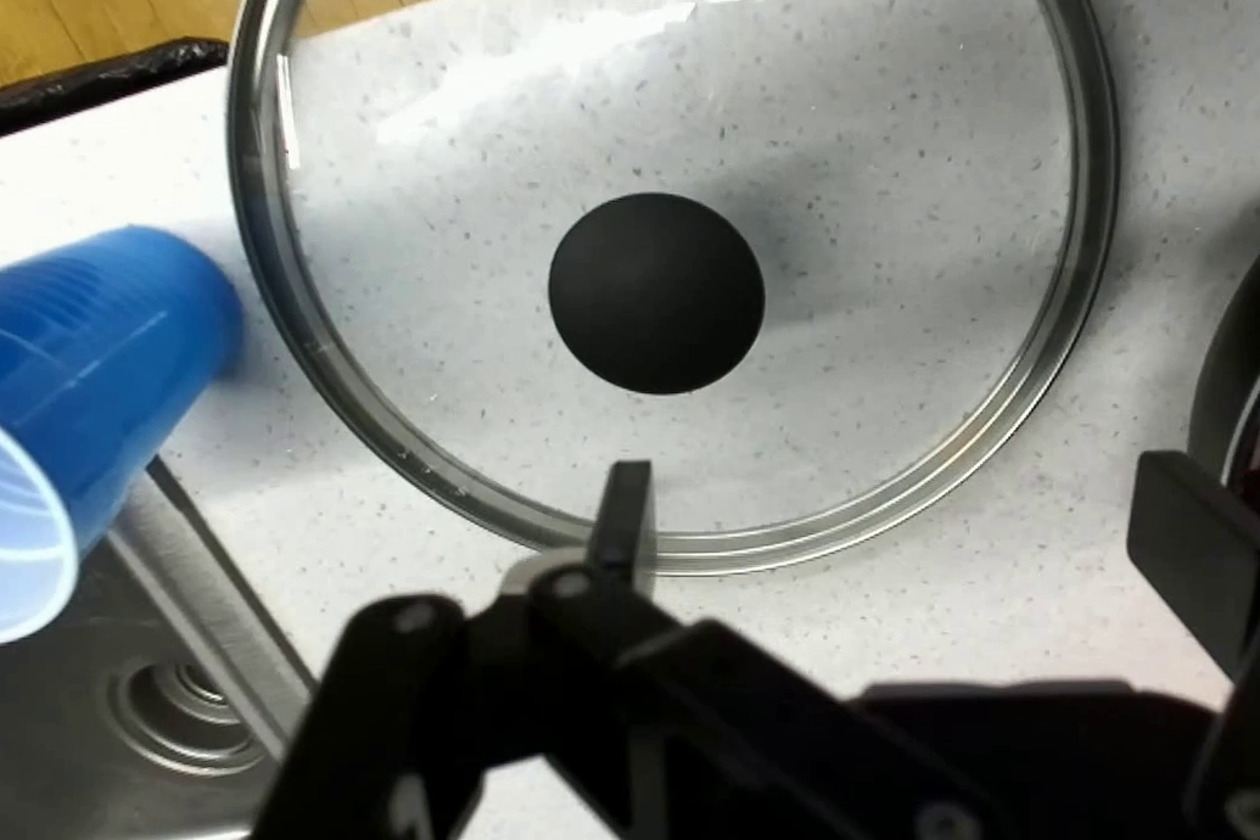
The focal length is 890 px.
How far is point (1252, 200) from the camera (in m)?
0.289
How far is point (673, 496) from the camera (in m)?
0.350
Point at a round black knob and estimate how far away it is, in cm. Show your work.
Pixel: (655, 275)
Endpoints: (549, 294), (763, 294)
Apparent size = 763 - 549 = 214 px
Physical size ≈ 5.8 cm
Depth = focal length · physical size / apparent size = 890 · 5.8 / 214 = 24.1 cm
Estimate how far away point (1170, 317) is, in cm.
30.9
